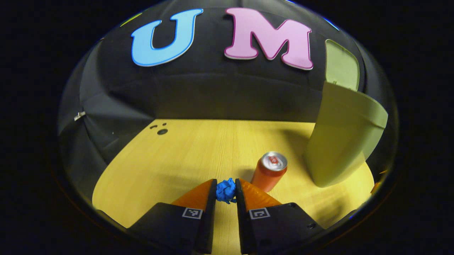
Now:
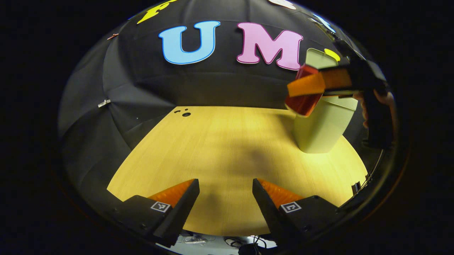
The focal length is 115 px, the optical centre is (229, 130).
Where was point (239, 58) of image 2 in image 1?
[229, 51]
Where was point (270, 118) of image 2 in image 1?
[272, 135]
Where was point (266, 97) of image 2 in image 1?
[267, 107]
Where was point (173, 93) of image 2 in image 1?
[149, 103]
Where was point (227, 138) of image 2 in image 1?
[209, 176]
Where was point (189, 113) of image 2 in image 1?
[168, 129]
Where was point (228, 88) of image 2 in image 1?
[214, 95]
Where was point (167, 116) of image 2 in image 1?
[143, 131]
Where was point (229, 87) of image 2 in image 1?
[215, 93]
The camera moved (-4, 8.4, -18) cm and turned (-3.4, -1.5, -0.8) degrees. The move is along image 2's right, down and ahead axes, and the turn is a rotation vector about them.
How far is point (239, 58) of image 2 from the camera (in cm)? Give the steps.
Same point in image 1: (229, 51)
Lens distortion: too large to triangulate
Depth: about 47.9 cm
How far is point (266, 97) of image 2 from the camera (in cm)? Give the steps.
Same point in image 1: (267, 107)
Lens distortion: too large to triangulate
Depth: about 65.5 cm
